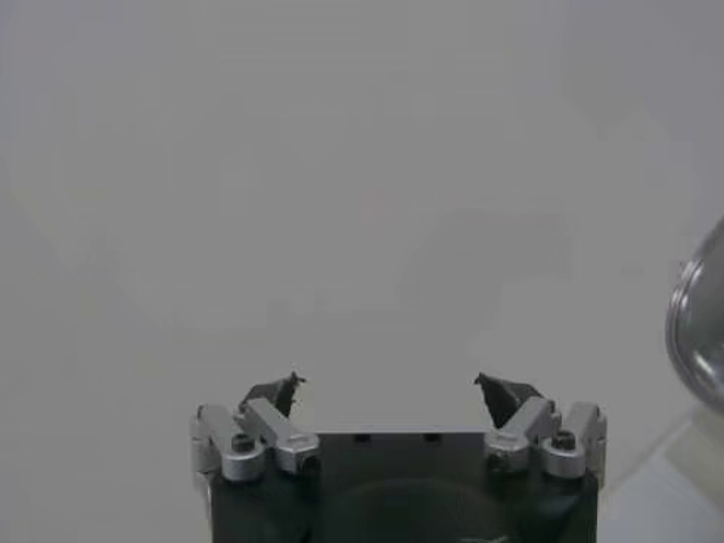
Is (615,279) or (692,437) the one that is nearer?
(692,437)

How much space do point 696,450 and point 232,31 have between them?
516 mm

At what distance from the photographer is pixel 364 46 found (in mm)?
496

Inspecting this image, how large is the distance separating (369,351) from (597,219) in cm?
28.1

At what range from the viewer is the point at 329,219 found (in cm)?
50.8

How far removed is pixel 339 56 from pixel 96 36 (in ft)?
0.799

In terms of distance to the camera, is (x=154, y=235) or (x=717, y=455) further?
(x=154, y=235)

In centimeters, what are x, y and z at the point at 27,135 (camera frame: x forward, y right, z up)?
(48.8, -33.9, 13.8)

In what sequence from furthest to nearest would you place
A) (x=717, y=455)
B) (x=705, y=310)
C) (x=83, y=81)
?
(x=83, y=81) > (x=705, y=310) > (x=717, y=455)

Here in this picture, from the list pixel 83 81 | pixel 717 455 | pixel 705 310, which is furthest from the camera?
pixel 83 81

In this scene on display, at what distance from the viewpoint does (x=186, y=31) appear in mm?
487

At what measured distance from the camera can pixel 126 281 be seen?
50.9cm

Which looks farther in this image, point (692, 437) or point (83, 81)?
point (83, 81)

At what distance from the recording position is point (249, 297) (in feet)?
1.676

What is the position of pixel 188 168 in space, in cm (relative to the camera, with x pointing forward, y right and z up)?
(50.1, -18.0, 10.6)

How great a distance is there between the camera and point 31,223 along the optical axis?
0.497 metres

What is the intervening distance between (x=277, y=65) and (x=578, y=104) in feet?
1.026

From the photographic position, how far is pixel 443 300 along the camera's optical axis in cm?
51.8

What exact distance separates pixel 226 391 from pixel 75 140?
300mm

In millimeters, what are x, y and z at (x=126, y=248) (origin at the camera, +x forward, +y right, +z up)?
(506, -247, 24)

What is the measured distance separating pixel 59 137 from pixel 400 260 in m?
0.370

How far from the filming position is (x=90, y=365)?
0.514 metres

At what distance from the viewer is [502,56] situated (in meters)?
0.495
